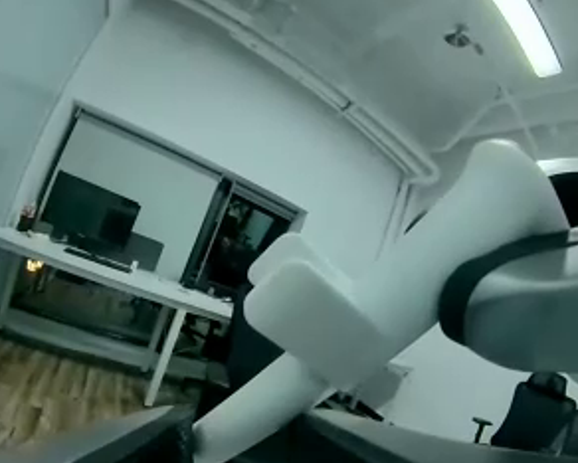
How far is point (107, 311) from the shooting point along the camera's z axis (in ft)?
7.953

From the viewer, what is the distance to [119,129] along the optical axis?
7.111 feet

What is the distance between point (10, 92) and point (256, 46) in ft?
6.249

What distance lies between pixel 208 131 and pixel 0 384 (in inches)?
92.00

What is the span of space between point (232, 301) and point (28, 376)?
5.122 feet

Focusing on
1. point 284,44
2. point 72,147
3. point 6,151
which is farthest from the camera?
point 284,44

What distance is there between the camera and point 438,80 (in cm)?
291.0

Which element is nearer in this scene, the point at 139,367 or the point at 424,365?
the point at 139,367

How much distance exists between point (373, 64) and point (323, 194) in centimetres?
149.7

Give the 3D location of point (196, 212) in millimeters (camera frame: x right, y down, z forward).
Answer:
(-801, -174, 2536)

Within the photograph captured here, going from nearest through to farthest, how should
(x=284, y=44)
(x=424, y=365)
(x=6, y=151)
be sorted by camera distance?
(x=6, y=151)
(x=284, y=44)
(x=424, y=365)

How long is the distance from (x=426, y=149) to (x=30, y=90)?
3893mm

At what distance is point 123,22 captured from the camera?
200.0 cm

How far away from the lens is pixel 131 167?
7.319ft

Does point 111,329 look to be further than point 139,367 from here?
Yes

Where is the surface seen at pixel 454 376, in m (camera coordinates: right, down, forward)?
(1.624, 1.351, 2.533)

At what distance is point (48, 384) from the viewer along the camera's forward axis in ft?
4.153

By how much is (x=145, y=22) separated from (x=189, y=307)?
235.7cm

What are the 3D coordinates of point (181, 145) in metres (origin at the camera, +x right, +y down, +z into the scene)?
(-0.868, -0.723, 2.321)

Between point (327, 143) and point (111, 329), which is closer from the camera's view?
point (111, 329)

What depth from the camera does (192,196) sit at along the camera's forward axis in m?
2.510

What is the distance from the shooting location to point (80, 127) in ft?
6.566

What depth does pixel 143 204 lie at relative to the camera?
228.9cm
